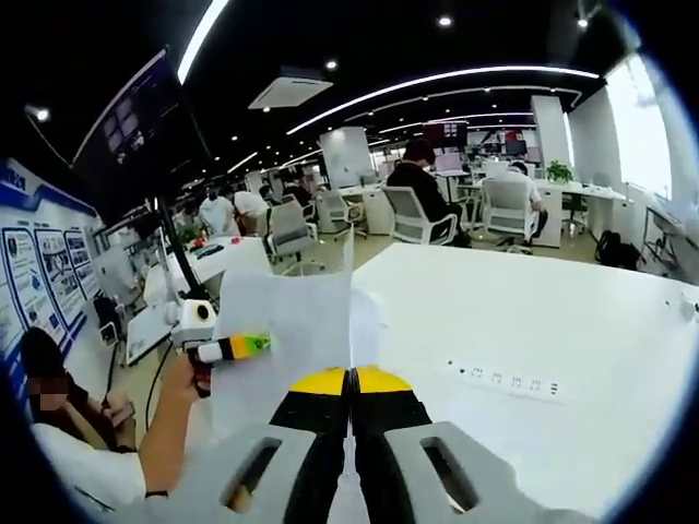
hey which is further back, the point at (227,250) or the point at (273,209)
point at (273,209)

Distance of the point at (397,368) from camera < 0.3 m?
no

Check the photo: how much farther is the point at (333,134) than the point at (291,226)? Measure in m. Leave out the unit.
2.09

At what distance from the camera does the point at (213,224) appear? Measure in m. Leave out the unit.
2.78

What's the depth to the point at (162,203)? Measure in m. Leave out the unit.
0.51

